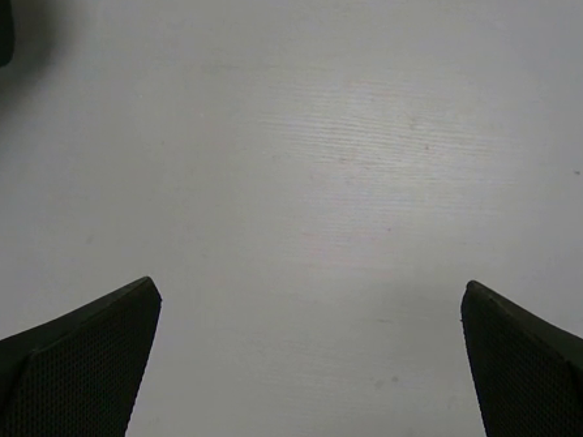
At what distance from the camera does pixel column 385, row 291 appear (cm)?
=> 44.6 centimeters.
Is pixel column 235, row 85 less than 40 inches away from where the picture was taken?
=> Yep.
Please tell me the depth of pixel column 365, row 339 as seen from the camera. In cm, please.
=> 44.7 centimeters.
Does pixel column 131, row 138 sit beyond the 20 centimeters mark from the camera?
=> Yep.
